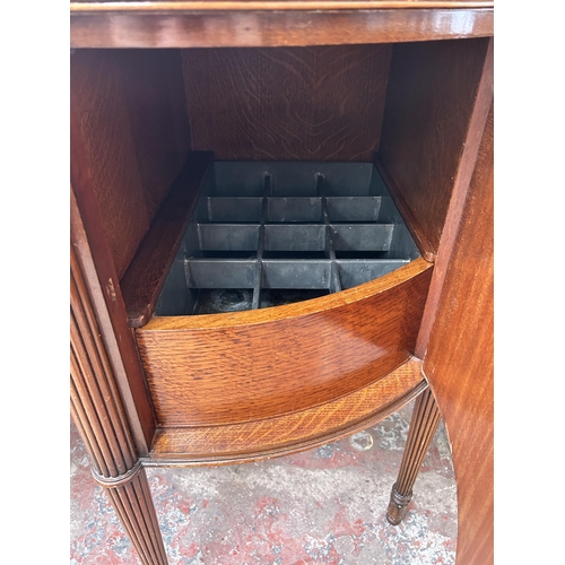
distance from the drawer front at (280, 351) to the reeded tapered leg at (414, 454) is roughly 444 mm
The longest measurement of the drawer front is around 344 mm.
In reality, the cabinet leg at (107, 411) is 59 mm wide.
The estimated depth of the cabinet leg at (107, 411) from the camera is 749 mm.
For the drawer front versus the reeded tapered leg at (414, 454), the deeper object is the reeded tapered leg.
